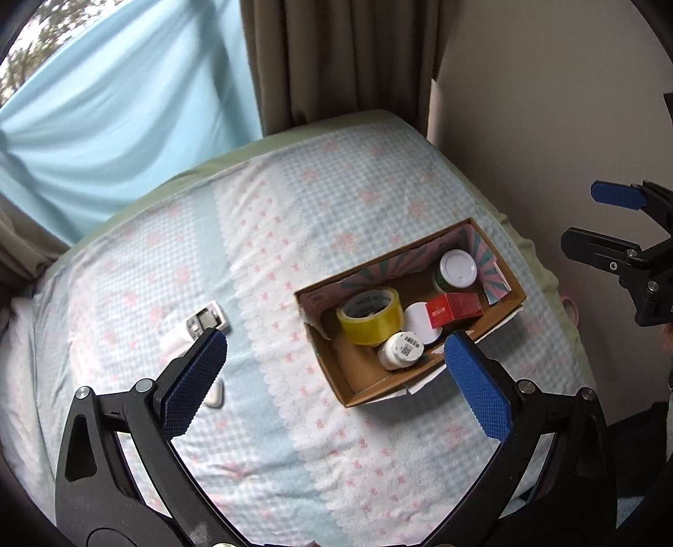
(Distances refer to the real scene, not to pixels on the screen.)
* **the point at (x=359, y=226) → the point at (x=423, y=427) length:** 39.3 cm
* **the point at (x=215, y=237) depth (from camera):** 52.9 cm
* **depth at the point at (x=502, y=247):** 46.6 cm
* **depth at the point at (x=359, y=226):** 51.6 cm
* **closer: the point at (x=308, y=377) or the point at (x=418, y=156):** the point at (x=308, y=377)
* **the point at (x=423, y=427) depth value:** 33.1 cm
